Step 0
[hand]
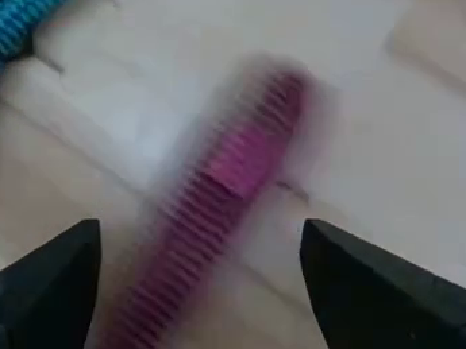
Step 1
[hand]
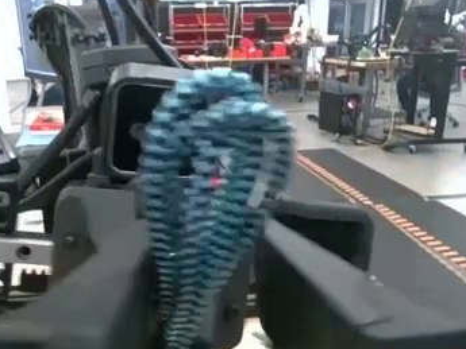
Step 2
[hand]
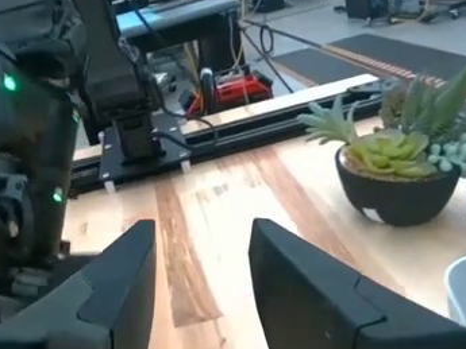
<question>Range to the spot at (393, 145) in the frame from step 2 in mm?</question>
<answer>I'd estimate 397mm.</answer>
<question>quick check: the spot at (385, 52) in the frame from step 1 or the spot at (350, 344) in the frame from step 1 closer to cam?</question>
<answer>It's the spot at (350, 344) in the frame from step 1.</answer>
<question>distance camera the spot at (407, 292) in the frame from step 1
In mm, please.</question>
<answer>The camera is 2199mm from the spot at (407, 292) in the frame from step 1.</answer>
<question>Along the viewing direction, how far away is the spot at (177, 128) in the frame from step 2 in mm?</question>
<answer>The depth is 672mm.</answer>
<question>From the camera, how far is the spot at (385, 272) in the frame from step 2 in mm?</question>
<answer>Around 372mm.</answer>
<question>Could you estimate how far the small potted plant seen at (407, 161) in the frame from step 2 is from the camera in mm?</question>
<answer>Looks like 387mm.</answer>
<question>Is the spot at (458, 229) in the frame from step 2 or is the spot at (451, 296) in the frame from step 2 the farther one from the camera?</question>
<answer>The spot at (458, 229) in the frame from step 2, it's more distant.</answer>
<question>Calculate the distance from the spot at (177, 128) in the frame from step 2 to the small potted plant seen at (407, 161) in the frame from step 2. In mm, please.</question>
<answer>approx 370mm</answer>
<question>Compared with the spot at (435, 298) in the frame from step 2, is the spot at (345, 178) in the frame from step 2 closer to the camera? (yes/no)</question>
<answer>no</answer>
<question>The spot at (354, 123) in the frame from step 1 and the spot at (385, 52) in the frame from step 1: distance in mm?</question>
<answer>Around 795mm.</answer>
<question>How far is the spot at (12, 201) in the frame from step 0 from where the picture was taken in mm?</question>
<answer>Around 107mm.</answer>
